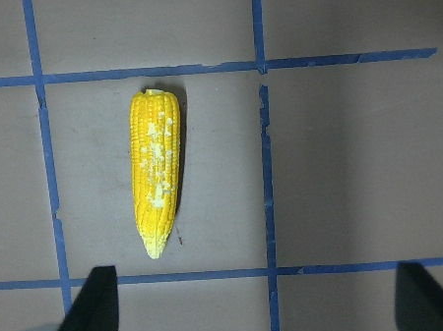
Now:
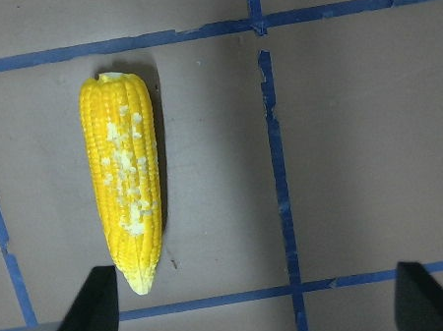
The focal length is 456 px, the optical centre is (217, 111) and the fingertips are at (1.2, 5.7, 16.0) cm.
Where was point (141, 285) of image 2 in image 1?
[154, 250]
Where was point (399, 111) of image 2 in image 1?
[358, 139]
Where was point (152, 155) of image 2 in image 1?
[176, 150]
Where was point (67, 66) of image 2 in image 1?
[122, 82]
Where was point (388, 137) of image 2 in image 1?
[349, 158]
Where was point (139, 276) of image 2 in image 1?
[154, 241]
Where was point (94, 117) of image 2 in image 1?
[140, 118]
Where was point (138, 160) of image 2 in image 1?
[166, 152]
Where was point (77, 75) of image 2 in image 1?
[128, 89]
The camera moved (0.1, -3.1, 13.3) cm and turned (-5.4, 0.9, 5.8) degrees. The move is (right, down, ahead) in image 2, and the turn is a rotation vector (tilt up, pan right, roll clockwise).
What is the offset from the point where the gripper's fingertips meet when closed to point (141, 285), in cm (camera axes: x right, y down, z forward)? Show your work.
Match in image 1: (154, 250)
Lens distortion: small
With the camera's turn undone = (154, 250) rotated by (5.4, -0.9, -5.8) degrees = (160, 210)
Disparity in y = 210 - 285 = -75 px
Pixels from centre = 210 - 111 = 99 px
Depth = (focal length · move down - pixels from centre · move ahead) / disparity = (456 · (-3.1) - 99 · 13.3) / (-75) = (-1413.6 - 1316.7) / (-75) = -2730.3 / (-75) = 36.4 cm
Right of the camera = (x - centre x) · depth / focal length = (141 - 217) · 36.4 / 456 = -6.1 cm
Down from the camera = (y - centre y) · depth / focal length = (285 - 111) · 36.4 / 456 = 13.9 cm
From the fingertips = (right, down, depth) - fingertips = (-6.1, 13.9, 36.4) - (1.2, 5.7, 16.0) = (-7.3, 8.2, 20.4) cm
Would the fingertips close on that exact spot? no
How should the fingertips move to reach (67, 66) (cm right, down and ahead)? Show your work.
Match in image 1: (122, 82)
Lens distortion: small
With the camera's turn undone = (122, 82) rotated by (5.4, -0.9, -5.8) degrees = (109, 49)
Disparity in x = 109 - 67 = 42 px
Pixels from centre = 109 - 217 = -108 px
Depth = (focal length · move right - pixels from centre · move ahead) / disparity = (456 · 0.1 - (-108) · 13.3) / 42 = (45.6 - (-1436.4)) / 42 = 1482 / 42 = 35.3 cm
Right of the camera = (x - centre x) · depth / focal length = (67 - 217) · 35.3 / 456 = -11.6 cm
Down from the camera = (y - centre y) · depth / focal length = (66 - 111) · 35.3 / 456 = -3.5 cm
From the fingertips = (right, down, depth) - fingertips = (-11.6, -3.5, 35.3) - (1.2, 5.7, 16.0) = (-12.8, -9.2, 19.3) cm
Would the fingertips close on that exact spot? no
